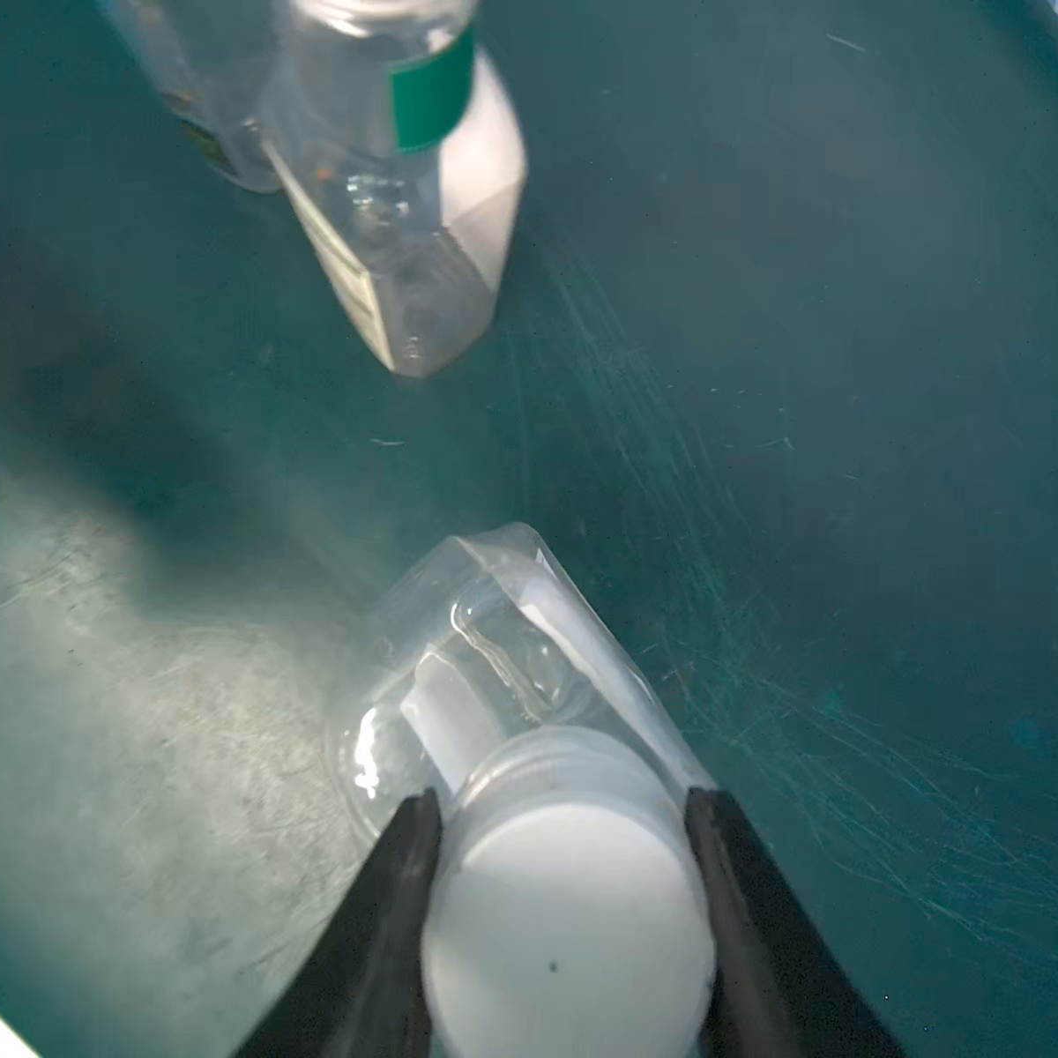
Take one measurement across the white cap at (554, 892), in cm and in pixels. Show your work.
Real size: about 3.5 cm
Edges: (433, 892), (703, 892)
Size in pixels = 703 - 433 = 270 px
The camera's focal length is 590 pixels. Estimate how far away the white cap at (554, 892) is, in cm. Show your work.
Distance from the camera = focal length * real size / size in pixels = 590 * 3.5 / 270 = 7.6 cm
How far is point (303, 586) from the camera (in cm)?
26.8
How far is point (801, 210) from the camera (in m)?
0.327
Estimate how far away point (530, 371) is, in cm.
29.1
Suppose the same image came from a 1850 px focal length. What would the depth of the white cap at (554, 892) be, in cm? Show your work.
Distance from the camera = focal length * real size / size in pixels = 1850 * 3.5 / 270 = 24.0 cm
